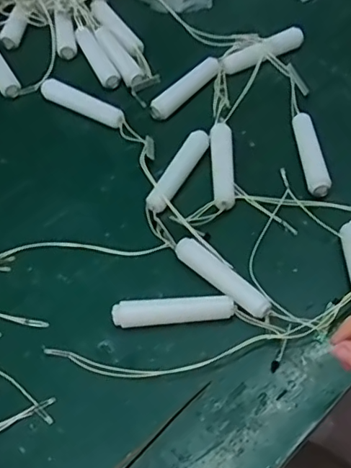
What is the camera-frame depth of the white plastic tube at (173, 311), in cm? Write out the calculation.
Edge pixels: (111, 315), (236, 308)
Real span parallel to the image plane ≈ 9.4 cm
Span in pixels = √((236 − 111)² + (315 − 308)²) = 125 px
Focal length ≈ 550 px
Distance from the camera = focal length × real span ÷ span in pixels = 550 × 9.4 ÷ 125 = 41.4 cm
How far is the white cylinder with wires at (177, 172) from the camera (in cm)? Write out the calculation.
Edge pixels: (205, 131), (150, 211)
Real span parallel to the image plane ≈ 8.4 cm
Span in pixels = √((205 − 150)² + (211 − 131)²) = 97 px
Distance from the camera = focal length × real span ÷ span in pixels = 550 × 8.4 ÷ 97 = 47.6 cm
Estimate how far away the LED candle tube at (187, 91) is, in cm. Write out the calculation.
Edge pixels: (151, 115), (219, 63)
Real span parallel to the image plane ≈ 8.2 cm
Span in pixels = √((219 − 151)² + (115 − 63)²) = 86 px
Distance from the camera = focal length × real span ÷ span in pixels = 550 × 8.2 ÷ 86 = 52.4 cm
